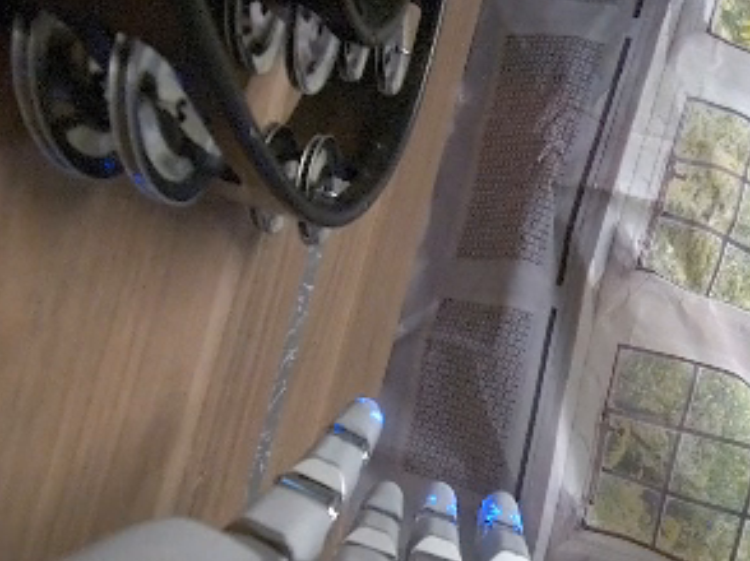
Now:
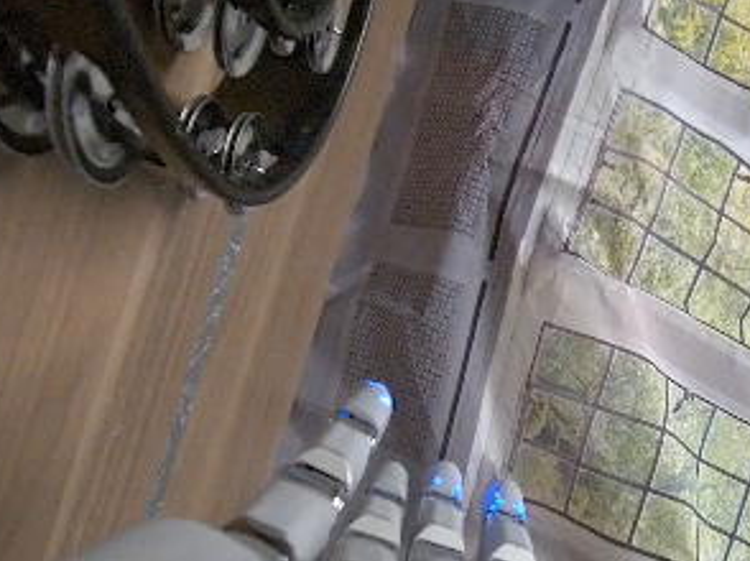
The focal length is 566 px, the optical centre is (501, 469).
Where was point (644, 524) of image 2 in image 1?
[743, 554]
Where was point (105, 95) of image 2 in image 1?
[174, 101]
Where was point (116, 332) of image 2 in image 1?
[193, 377]
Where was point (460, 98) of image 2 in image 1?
[520, 127]
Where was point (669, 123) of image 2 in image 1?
[742, 126]
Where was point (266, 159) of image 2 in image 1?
[339, 184]
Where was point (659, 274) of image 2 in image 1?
[741, 283]
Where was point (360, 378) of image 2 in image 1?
[432, 416]
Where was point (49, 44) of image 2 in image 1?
[111, 36]
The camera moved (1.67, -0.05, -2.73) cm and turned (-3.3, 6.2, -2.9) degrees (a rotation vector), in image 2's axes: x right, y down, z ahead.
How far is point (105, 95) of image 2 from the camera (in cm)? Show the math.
Match in image 1: (174, 101)
Lens distortion: small, but non-square pixels can throw off triangulation
Depth by eye ≈ 13.9 cm
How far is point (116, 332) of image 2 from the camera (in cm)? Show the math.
Match in image 1: (193, 377)
Lens distortion: small, but non-square pixels can throw off triangulation
Depth by eye ≈ 22.5 cm
